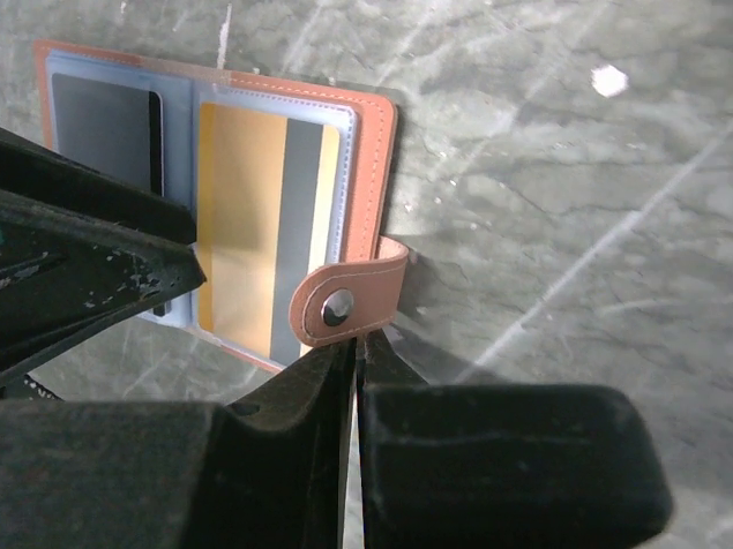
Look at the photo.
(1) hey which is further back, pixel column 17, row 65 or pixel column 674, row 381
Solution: Pixel column 17, row 65.
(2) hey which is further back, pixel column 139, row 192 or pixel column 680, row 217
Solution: Pixel column 139, row 192.
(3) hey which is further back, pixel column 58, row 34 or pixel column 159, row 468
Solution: Pixel column 58, row 34.
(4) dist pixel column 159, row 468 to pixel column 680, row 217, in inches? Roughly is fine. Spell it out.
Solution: Five inches.
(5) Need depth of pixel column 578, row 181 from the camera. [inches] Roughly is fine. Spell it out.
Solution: Five inches.
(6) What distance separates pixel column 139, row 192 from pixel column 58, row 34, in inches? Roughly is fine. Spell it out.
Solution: Three inches.
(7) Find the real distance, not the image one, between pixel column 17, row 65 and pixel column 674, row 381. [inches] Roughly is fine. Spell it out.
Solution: Eleven inches.
